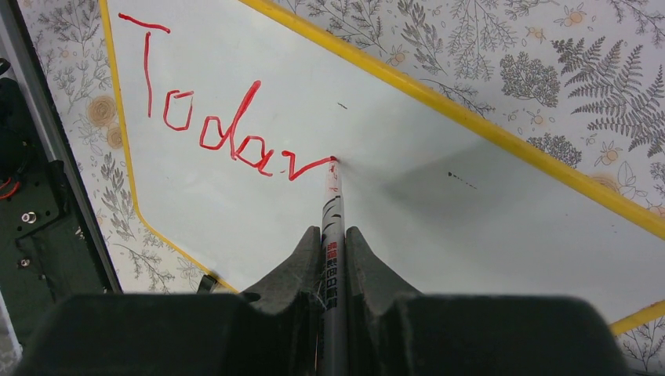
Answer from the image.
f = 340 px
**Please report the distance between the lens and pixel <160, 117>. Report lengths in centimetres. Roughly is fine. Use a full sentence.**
Pixel <160, 117> is at a depth of 25 centimetres.

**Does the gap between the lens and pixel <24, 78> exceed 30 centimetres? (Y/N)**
Y

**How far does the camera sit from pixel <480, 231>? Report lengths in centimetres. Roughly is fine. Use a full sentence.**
The picture puts pixel <480, 231> at a depth of 18 centimetres.

